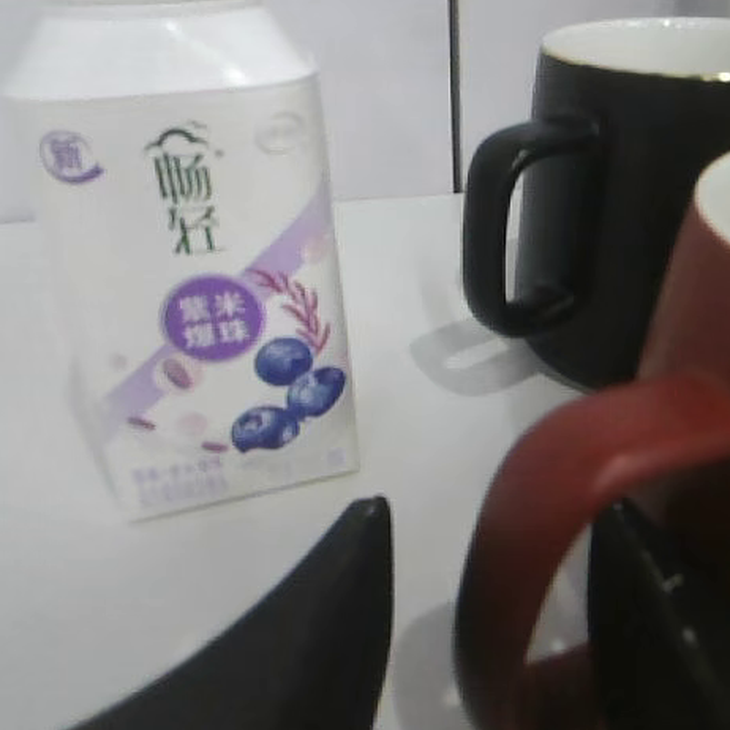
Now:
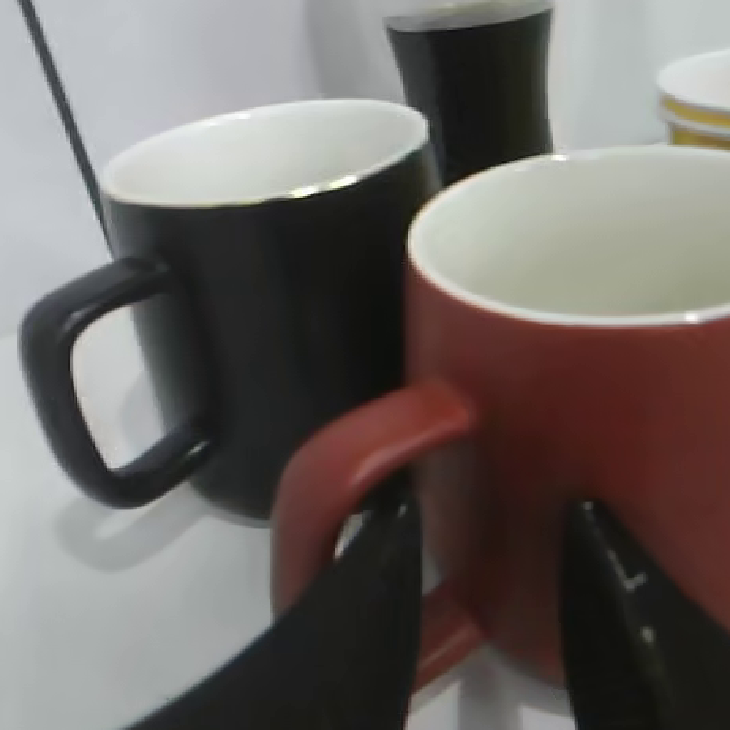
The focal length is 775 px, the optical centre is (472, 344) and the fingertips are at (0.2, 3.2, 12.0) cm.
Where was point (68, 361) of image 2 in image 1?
[510, 196]
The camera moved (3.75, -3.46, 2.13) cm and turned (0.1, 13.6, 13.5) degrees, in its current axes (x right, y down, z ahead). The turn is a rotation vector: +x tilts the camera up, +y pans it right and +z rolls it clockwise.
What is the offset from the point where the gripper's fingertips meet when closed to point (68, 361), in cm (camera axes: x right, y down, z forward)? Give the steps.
Same point in image 1: (510, 196)
Lens distortion: small
Corrected for the turn = (510, 196) rotated by (-0.1, -13.6, -13.5) degrees = (289, 211)
Disparity in x = 289 - 68 = 221 px
Pixels from centre = 289 - 472 = -183 px
Depth = (focal length * move right - pixels from centre * move ahead) / disparity = (775 * 3.75 - (-183) * 2.13) / 221 = (2906.25 - (-389.79)) / 221 = 3296.04 / 221 = 14.9 cm
Right of the camera = (x - centre x) * depth / focal length = (68 - 472) * 14.9 / 775 = -7.8 cm
Down from the camera = (y - centre y) * depth / focal length = (361 - 344) * 14.9 / 775 = 0.3 cm
From the fingertips = (right, down, depth) - fingertips = (-7.8, 0.3, 14.9) - (0.2, 3.2, 12.0) = (-8.0, -2.9, 2.9) cm
If I closed now, would that point be between the fingertips? no
